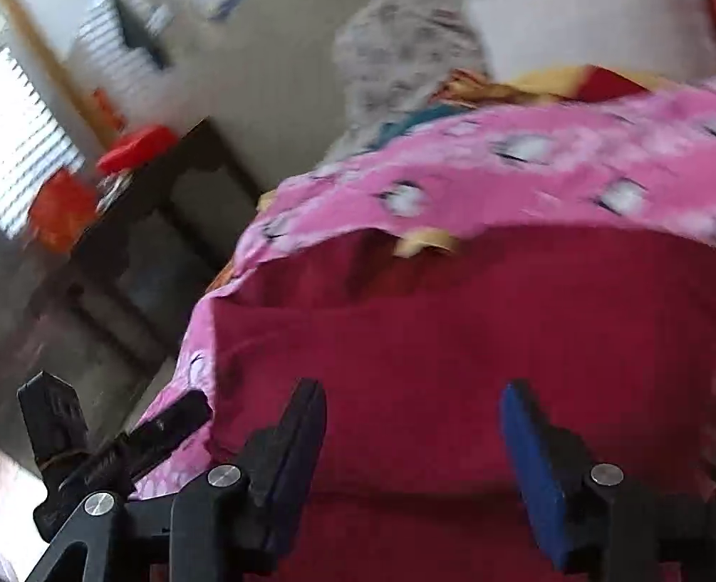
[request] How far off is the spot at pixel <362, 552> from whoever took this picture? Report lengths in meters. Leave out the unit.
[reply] 0.207
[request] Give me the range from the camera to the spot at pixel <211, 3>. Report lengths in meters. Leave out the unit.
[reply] 1.267
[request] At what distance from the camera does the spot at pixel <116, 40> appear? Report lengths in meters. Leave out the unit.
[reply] 1.598
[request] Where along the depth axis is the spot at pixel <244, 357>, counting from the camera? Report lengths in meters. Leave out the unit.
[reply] 0.343
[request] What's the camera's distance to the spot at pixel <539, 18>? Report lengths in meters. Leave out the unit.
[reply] 0.548
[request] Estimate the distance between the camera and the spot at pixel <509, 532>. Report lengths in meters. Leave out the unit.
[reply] 0.167
